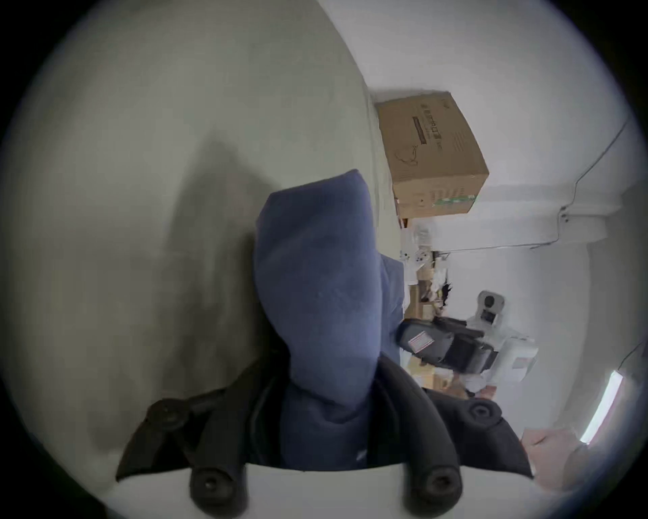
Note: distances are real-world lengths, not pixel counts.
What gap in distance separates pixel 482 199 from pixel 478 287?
1332mm

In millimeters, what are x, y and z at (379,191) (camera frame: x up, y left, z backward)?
(159, -126, -410)

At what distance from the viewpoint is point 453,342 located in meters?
0.148

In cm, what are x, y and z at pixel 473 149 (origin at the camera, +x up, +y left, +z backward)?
(52.8, -71.0, -63.3)

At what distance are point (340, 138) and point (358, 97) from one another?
32.3 cm

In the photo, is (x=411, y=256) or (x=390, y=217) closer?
(x=390, y=217)

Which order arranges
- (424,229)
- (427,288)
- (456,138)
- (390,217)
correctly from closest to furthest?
(390,217)
(456,138)
(424,229)
(427,288)

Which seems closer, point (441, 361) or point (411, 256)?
point (441, 361)

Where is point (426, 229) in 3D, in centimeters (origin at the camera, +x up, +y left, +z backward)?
(25.3, -83.0, -140.3)

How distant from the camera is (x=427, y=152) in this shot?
739mm

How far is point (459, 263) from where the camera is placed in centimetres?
244.6

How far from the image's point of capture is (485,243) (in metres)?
2.189

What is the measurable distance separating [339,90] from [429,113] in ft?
3.004

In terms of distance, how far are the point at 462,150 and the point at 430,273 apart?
4.163 feet

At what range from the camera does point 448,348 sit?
0.150m

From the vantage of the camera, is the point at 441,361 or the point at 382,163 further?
the point at 382,163

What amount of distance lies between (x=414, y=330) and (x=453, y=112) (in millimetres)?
1182

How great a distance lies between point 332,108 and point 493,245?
3174mm

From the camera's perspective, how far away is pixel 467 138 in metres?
0.645

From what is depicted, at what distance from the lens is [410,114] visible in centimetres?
78.7

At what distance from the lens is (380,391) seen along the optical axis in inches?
2.45

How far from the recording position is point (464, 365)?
0.441ft

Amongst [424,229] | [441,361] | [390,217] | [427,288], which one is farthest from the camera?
[427,288]
